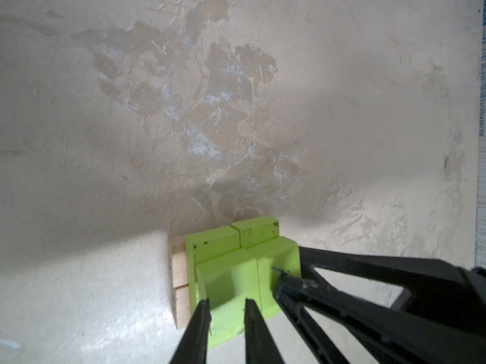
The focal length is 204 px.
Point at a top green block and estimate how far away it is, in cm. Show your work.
Location: (229, 280)
Edge pixels: (223, 255), (238, 333)
Size in the image = √((238 − 223)² + (333 − 255)²) = 79 px
True size ≈ 4.2 cm
Depth = focal length × true size / size in the image = 204 × 4.2 / 79 = 10.8 cm
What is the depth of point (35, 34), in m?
0.101
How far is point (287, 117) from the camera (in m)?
0.173
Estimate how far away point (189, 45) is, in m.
0.134
